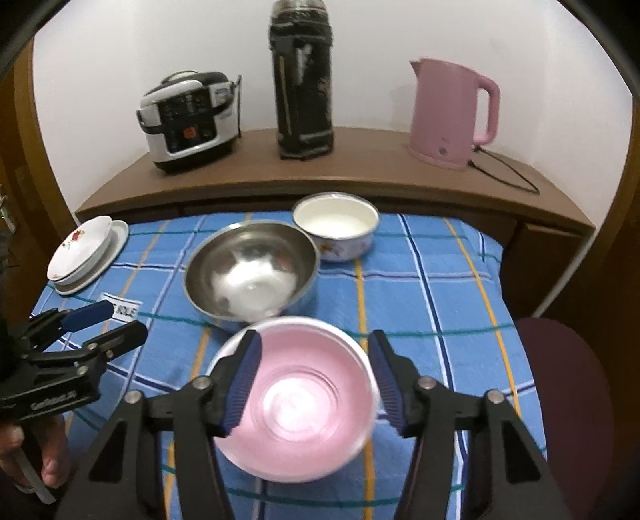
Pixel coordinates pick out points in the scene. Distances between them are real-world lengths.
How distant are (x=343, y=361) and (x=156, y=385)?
17.6 centimetres

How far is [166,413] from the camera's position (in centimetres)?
6.5

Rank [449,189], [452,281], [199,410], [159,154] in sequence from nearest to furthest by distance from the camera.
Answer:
[199,410] < [452,281] < [449,189] < [159,154]

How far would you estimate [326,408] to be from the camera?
17.1cm

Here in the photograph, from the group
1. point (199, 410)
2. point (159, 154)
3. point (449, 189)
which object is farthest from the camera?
point (159, 154)

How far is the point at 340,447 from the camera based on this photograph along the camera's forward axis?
0.127 metres

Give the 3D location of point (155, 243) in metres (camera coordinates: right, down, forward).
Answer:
(-0.245, -0.048, 0.329)

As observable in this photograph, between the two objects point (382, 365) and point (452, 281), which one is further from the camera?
point (452, 281)

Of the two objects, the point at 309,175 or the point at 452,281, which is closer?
the point at 452,281

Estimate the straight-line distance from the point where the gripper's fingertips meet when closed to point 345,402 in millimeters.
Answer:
70

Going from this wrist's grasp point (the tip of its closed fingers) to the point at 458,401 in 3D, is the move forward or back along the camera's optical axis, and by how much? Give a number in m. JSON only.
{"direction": "back", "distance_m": 0.062}

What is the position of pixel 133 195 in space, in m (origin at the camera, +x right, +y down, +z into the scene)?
(-0.353, -0.154, 0.377)

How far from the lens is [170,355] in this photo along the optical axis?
0.204 m

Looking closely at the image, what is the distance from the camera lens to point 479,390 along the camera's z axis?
16.7cm

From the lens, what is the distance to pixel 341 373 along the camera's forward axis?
17.0cm

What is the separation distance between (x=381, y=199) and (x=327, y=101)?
0.654 ft

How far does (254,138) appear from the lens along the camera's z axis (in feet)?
1.790

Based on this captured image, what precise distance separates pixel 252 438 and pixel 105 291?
0.983ft

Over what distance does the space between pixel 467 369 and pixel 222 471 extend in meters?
0.228

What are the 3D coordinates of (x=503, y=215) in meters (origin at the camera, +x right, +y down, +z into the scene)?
(0.361, -0.110, 0.347)

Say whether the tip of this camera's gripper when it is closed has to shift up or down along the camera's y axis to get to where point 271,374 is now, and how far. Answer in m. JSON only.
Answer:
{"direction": "down", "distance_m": 0.046}

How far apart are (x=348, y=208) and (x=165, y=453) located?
33.9cm

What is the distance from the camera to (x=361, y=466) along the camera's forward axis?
0.136 meters

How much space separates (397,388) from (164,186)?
478mm

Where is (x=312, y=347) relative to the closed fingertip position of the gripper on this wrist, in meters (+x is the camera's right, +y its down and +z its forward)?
(0.000, 0.018, 0.048)

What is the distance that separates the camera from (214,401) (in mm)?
71

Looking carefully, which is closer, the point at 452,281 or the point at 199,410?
the point at 199,410
